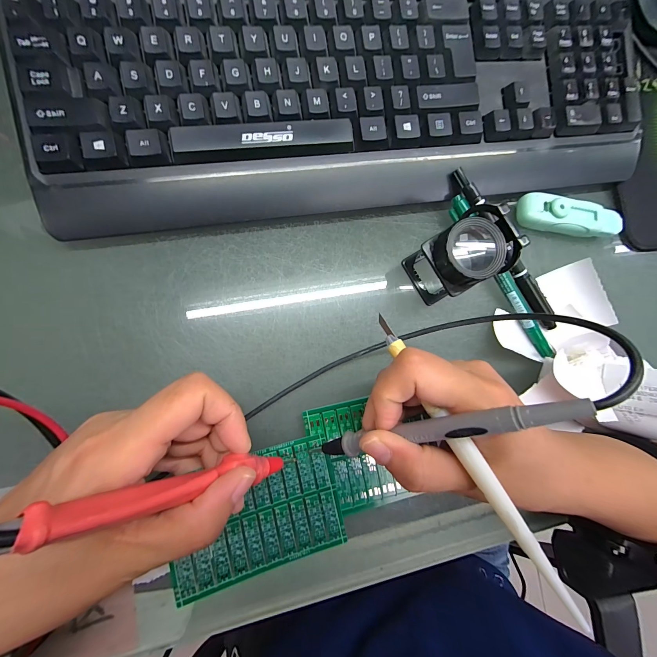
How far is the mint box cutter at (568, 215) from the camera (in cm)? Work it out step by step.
Opposite edges: (515, 207), (622, 224)
Real size across the line of sight ≈ 8.8 cm
Size in the image = √((622 - 515)² + (224 - 207)²) = 108 px
Focal length ≈ 290 px
Distance from the camera = focal length · real size / size in the image = 290 · 8.8 / 108 = 23.6 cm
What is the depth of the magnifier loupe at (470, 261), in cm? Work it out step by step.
Opposite edges: (417, 292), (510, 225)
Real size across the line of sight ≈ 7.7 cm
Size in the image = √((510 - 417)² + (292 - 225)²) = 115 px
Distance from the camera = focal length · real size / size in the image = 290 · 7.7 / 115 = 19.4 cm
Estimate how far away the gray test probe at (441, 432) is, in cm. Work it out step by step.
Opposite edges: (321, 448), (595, 406)
Real size across the line of sight ≈ 13.0 cm
Size in the image = √((595 - 321)² + (448 - 406)²) = 277 px
Distance from the camera = focal length · real size / size in the image = 290 · 13.0 / 277 = 13.6 cm
